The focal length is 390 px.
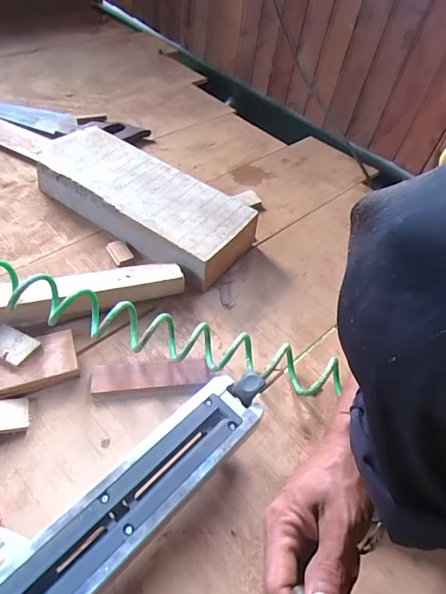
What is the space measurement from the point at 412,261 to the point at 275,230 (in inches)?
23.21

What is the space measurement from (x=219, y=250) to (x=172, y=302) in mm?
106

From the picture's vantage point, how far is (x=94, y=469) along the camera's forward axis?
17.43 inches

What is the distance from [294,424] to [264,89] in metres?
1.069

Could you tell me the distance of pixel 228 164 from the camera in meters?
0.843

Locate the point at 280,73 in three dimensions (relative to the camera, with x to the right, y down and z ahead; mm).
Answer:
(144, -556, 970)

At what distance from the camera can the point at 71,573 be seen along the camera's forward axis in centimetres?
32.2

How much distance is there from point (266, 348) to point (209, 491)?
0.667 ft

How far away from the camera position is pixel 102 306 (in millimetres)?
549

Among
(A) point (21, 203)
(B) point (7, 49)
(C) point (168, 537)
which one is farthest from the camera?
(B) point (7, 49)

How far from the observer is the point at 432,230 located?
0.442 ft

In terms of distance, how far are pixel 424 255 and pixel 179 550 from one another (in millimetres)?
395

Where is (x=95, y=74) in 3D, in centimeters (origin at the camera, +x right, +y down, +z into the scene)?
(-35.2, -61.5, 107.8)

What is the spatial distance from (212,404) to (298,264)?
338mm

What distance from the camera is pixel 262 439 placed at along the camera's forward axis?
47.2 cm

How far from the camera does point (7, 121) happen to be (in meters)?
0.874

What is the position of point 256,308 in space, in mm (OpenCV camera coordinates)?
(52, 17, 603)

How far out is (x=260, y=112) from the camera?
130.8 centimetres

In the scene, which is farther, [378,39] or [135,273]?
[378,39]

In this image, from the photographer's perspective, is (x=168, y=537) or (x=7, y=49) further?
(x=7, y=49)

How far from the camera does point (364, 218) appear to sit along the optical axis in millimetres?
168

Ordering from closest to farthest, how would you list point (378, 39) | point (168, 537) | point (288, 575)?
point (288, 575), point (168, 537), point (378, 39)

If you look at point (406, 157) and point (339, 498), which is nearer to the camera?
point (339, 498)
